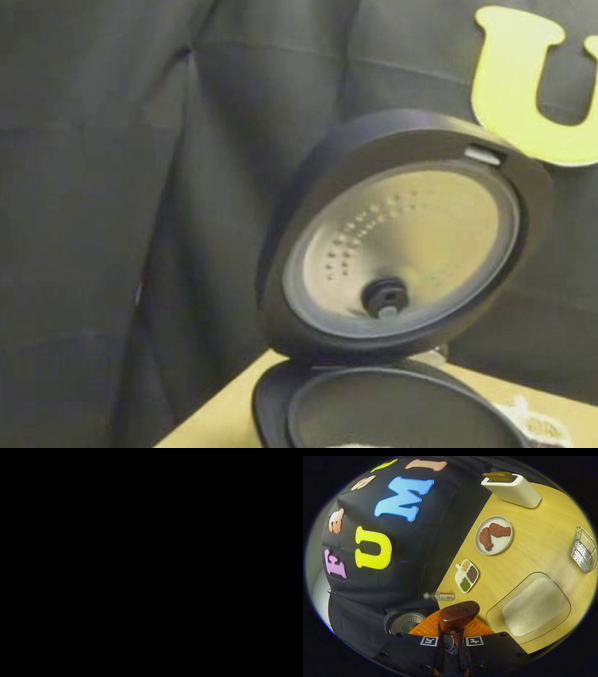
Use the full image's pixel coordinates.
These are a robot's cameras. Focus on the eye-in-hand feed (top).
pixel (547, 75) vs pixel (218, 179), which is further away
Pixel (218, 179)

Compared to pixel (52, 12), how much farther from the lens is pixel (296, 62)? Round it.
0.28 m

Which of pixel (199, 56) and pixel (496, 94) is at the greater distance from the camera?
Pixel (199, 56)

